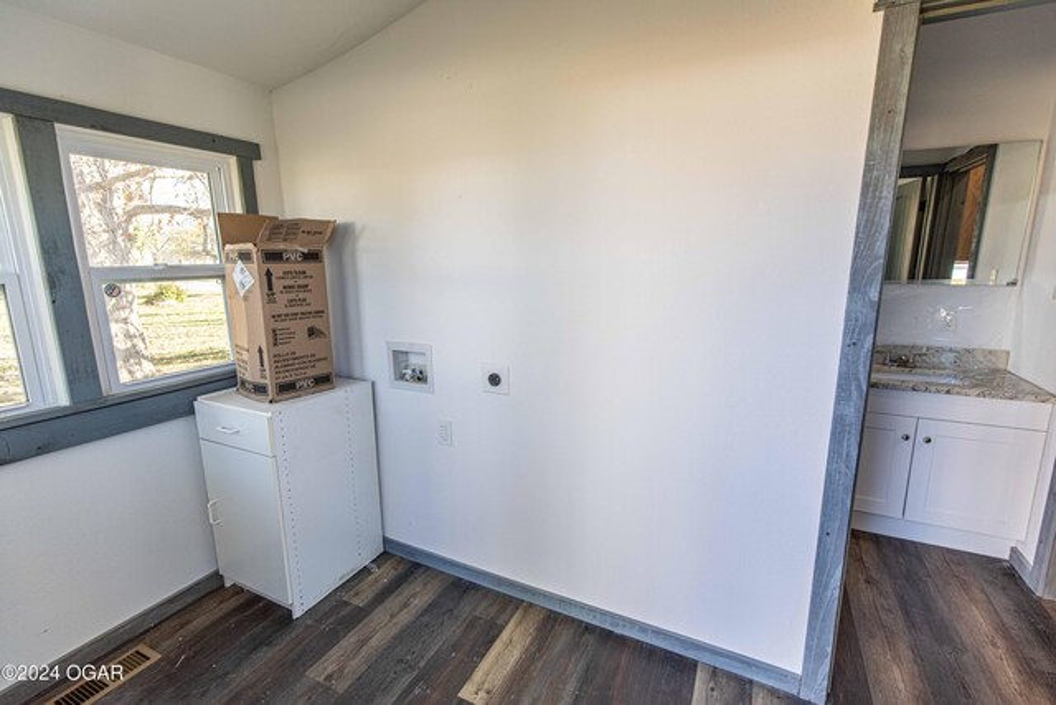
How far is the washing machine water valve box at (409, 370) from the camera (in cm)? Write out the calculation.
Endpoints: (410, 343), (410, 390)
Physical span ≈ 21.7 cm
Span in pixels = 390 - 343 = 47 px
Focal length ≈ 470 px
Depth = focal length * physical span / span in pixels = 470 * 21.7 / 47 = 217.0 cm
